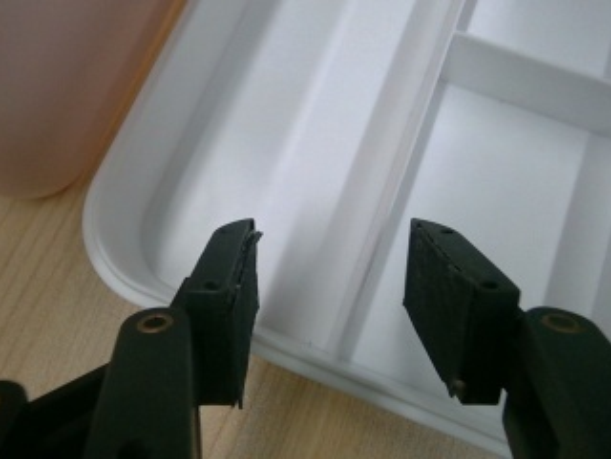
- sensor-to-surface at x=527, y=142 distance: 15.0 cm
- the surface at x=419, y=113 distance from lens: 14.3 cm
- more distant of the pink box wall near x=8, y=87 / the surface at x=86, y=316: The surface at x=86, y=316
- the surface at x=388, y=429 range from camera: 12.8 cm
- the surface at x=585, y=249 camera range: 14.2 cm
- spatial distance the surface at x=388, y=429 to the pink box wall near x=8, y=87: 14.0 cm
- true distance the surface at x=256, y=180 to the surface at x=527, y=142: 9.7 cm
